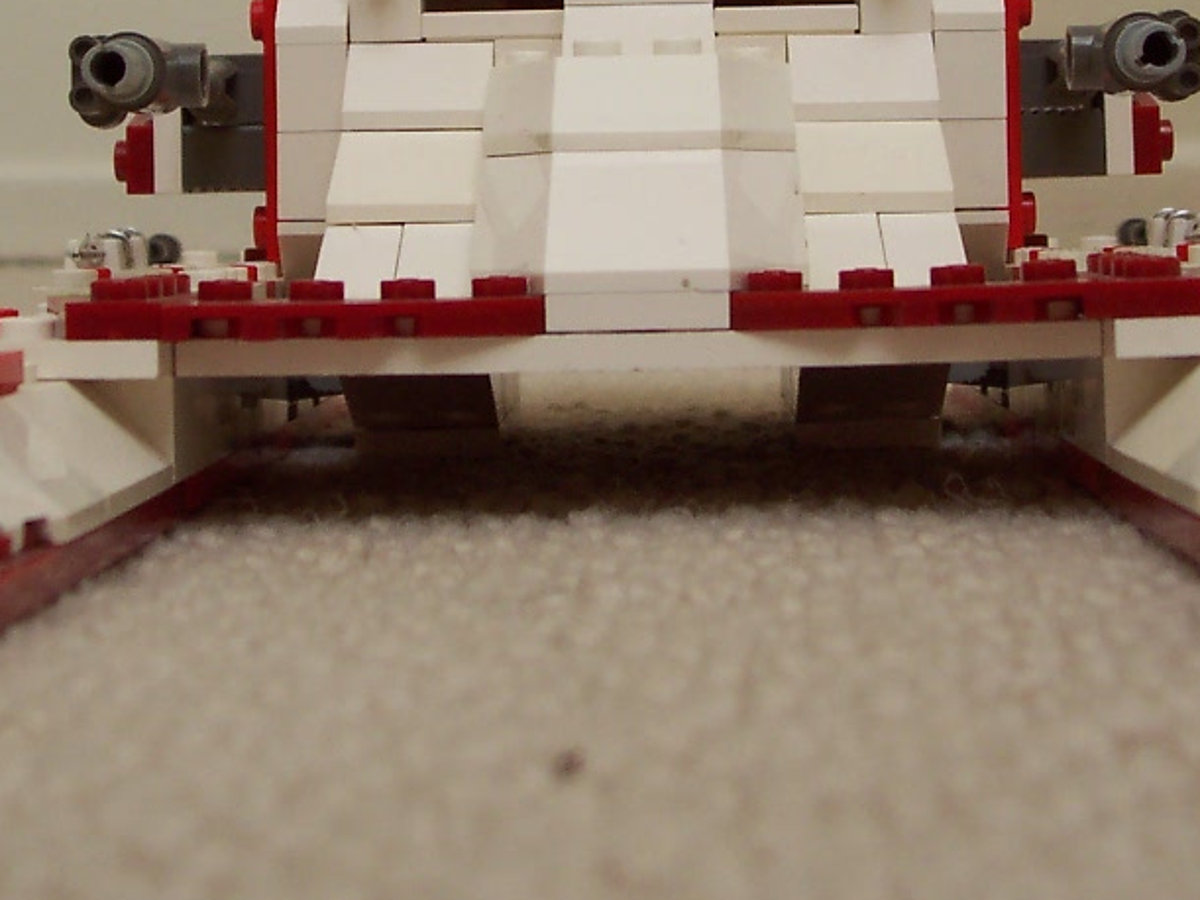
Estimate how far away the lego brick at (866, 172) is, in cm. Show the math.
Endpoints: (798, 169), (950, 167)
Real size ≈ 1.6 cm
Size in the image = √((950 - 798)² + (169 - 167)²) = 152 px
Focal length ≈ 3130 px
Depth = focal length · real size / size in the image = 3130 · 1.6 / 152 = 32.9 cm
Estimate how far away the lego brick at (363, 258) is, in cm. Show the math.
Endpoints: (316, 262), (397, 262)
Real size ≈ 0.8 cm
Size in the image = 397 - 316 = 81 px
Depth = focal length · real size / size in the image = 3130 · 0.8 / 81 = 30.9 cm
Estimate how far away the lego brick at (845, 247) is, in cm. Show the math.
Endpoints: (806, 251), (884, 251)
Real size ≈ 0.8 cm
Size in the image = 884 - 806 = 78 px
Depth = focal length · real size / size in the image = 3130 · 0.8 / 78 = 32.1 cm
